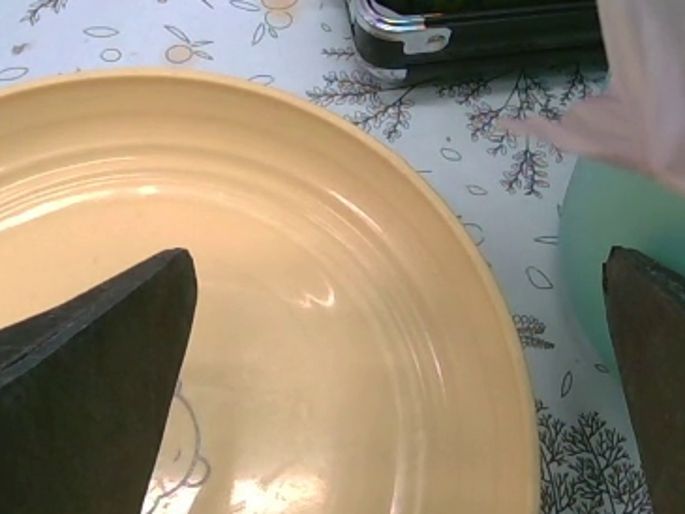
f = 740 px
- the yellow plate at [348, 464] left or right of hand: left
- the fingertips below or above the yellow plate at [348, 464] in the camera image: above
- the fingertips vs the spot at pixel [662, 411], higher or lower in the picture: higher
